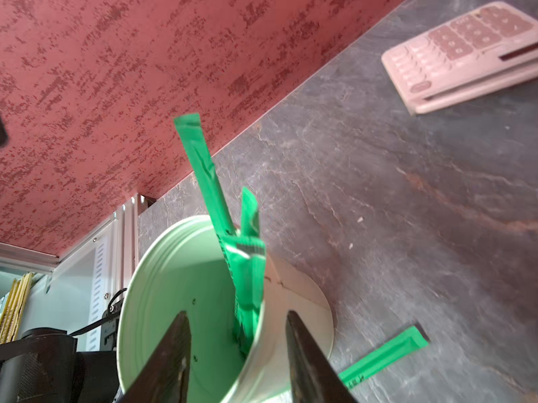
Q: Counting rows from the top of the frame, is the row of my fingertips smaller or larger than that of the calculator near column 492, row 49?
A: Larger
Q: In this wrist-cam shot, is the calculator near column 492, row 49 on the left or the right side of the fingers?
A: Right
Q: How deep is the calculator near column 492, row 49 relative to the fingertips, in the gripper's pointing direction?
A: 8.0 inches
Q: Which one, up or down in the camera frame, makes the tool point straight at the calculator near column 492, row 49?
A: Up
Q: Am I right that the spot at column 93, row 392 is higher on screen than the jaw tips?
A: No
